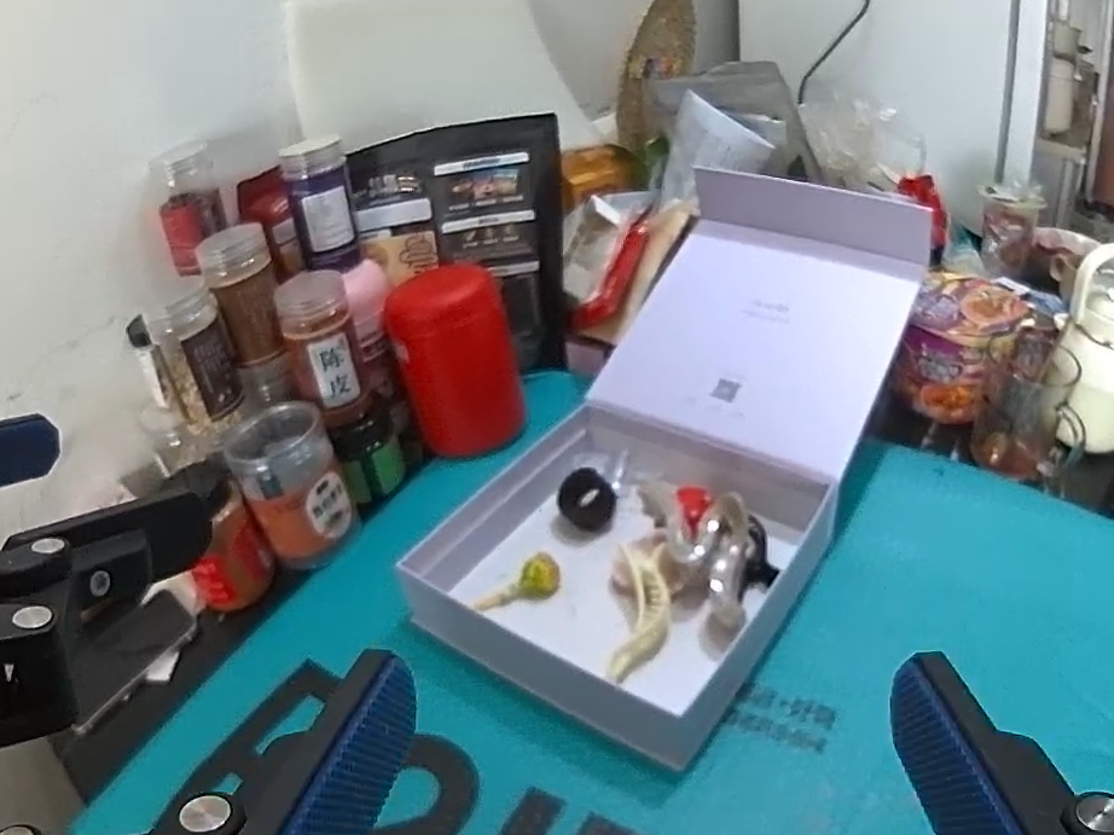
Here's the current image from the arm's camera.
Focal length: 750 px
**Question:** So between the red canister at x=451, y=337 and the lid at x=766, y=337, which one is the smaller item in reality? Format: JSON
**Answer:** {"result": "red canister"}

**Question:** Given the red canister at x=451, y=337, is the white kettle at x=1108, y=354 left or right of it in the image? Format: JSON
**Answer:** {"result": "right"}

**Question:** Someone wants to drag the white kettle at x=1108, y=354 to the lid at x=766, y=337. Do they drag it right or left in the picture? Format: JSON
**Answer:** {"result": "left"}

